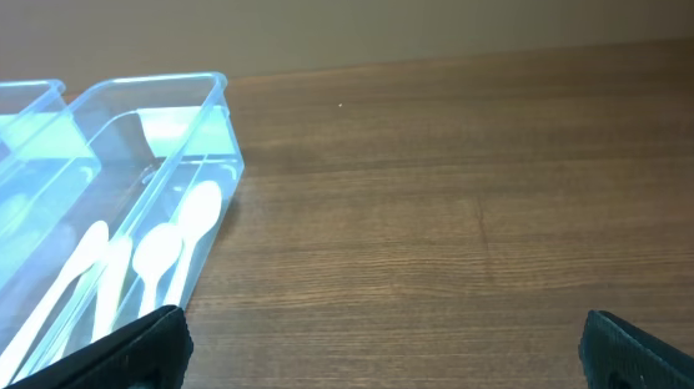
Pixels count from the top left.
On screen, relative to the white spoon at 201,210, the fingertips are lower.
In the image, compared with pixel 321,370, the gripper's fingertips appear higher.
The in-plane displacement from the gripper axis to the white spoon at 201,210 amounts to 6 inches to the left and 4 inches down.
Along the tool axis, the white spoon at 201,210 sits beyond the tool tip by 9 inches.
